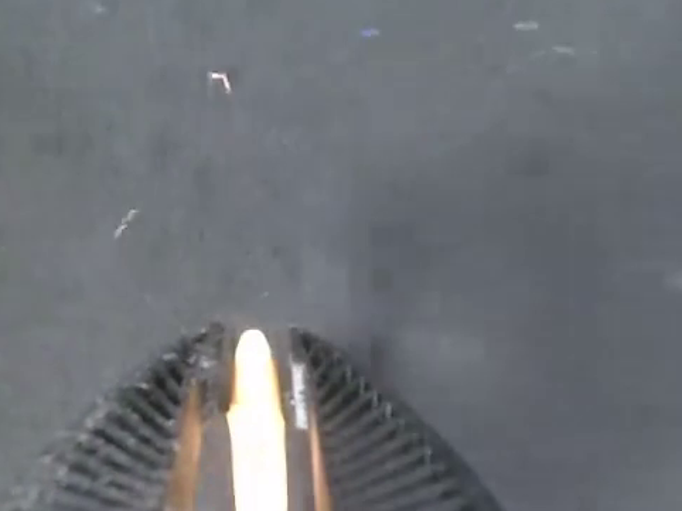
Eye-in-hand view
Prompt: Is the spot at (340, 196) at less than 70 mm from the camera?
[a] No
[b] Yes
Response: a

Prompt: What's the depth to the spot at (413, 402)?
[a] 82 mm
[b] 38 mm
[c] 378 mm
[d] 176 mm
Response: d

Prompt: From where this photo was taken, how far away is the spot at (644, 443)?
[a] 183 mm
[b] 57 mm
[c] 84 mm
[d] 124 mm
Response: a

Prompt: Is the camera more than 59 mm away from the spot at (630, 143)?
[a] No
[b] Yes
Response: b

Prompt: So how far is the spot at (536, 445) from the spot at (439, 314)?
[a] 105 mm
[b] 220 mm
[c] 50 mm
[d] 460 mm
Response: c

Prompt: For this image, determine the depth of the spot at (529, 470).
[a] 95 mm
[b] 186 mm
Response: b

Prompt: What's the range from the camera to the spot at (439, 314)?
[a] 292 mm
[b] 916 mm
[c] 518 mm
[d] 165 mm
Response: d

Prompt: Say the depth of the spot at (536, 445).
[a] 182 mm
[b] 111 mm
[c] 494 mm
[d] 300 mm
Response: a

